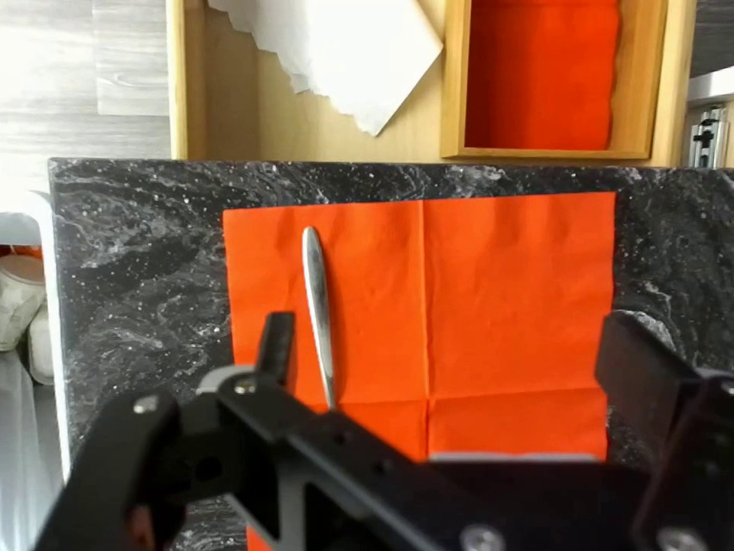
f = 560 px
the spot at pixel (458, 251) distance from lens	35 cm
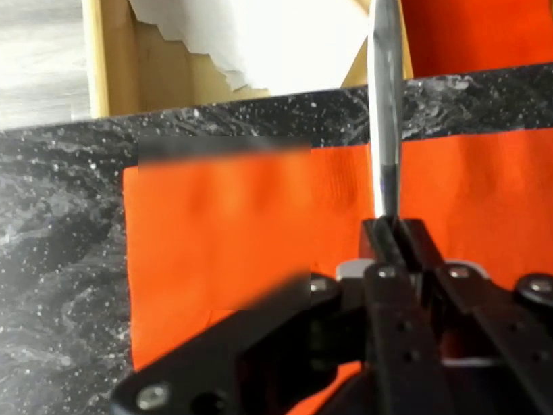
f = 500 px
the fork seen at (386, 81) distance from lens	17 cm
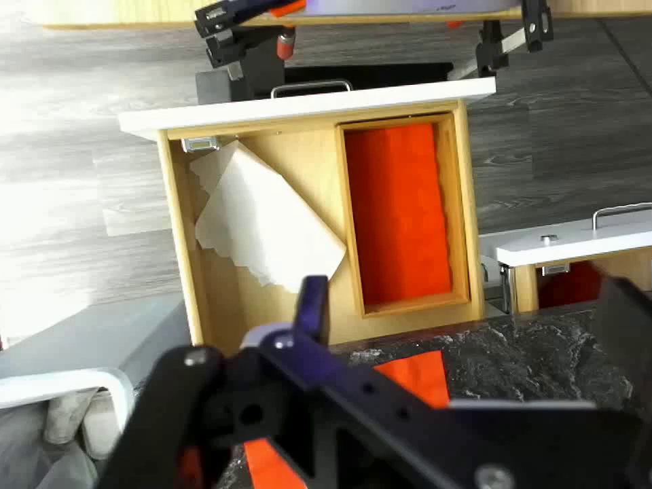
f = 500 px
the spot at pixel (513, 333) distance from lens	59 cm
